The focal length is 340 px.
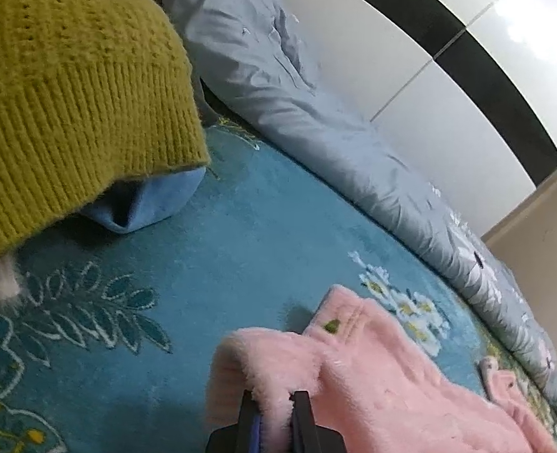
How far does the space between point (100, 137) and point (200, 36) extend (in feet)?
1.404

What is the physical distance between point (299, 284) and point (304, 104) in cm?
39.3

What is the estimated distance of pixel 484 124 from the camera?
1620 millimetres

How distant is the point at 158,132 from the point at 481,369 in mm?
591

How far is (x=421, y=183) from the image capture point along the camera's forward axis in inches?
34.65

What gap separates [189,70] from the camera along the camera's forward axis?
207mm

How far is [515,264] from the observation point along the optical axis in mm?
2774

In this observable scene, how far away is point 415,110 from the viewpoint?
166.7 cm

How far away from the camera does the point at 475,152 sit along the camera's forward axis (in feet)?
5.593

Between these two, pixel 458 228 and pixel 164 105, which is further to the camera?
pixel 458 228

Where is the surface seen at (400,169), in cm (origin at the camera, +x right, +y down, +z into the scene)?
(30.5, -15.6, 82.2)

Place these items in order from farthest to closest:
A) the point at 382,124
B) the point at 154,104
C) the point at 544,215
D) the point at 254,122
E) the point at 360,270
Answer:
the point at 544,215, the point at 382,124, the point at 254,122, the point at 360,270, the point at 154,104

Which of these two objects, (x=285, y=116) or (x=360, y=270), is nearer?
(x=360, y=270)

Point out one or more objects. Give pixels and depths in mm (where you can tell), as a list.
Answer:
- teal bedspread (209, 263): 263 mm
- grey-blue floral duvet (320, 102)
- fluffy pink garment (404, 418)
- light blue cloth (148, 202): 215 mm

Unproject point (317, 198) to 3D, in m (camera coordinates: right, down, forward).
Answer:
(0.059, -0.043, 0.518)

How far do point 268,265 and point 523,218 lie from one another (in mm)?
3758

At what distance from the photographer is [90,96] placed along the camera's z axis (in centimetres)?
13.7

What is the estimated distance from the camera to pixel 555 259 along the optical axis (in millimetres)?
2365
